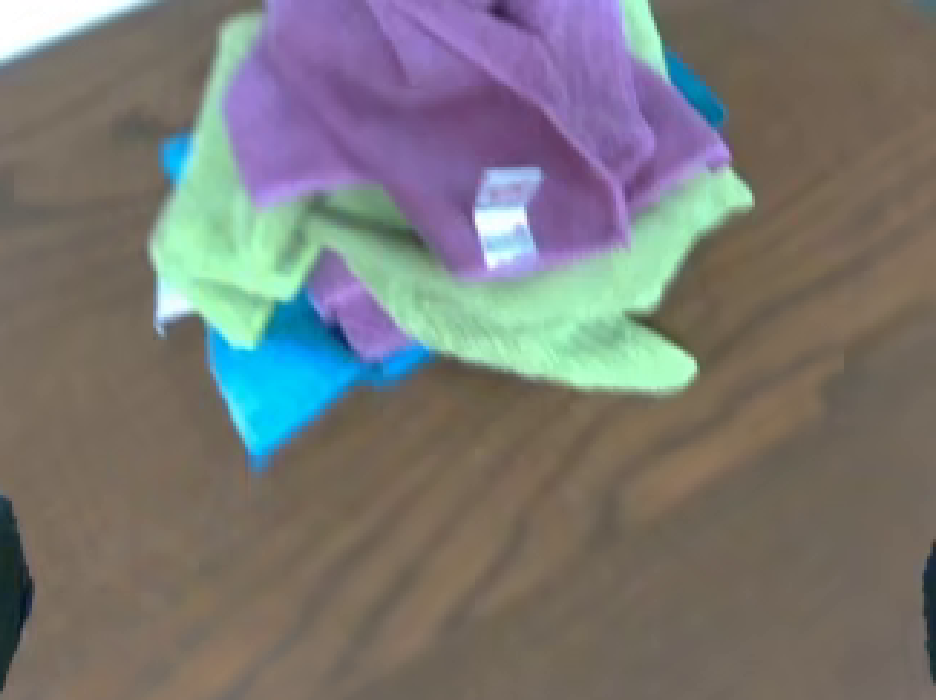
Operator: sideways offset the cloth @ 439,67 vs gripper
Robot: 11 mm left.
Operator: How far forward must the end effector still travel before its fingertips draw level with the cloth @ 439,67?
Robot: 230 mm.
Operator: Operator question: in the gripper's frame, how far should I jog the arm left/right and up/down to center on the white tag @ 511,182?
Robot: 14 mm right, 48 mm down.
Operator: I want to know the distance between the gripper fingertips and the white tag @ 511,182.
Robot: 237 mm.
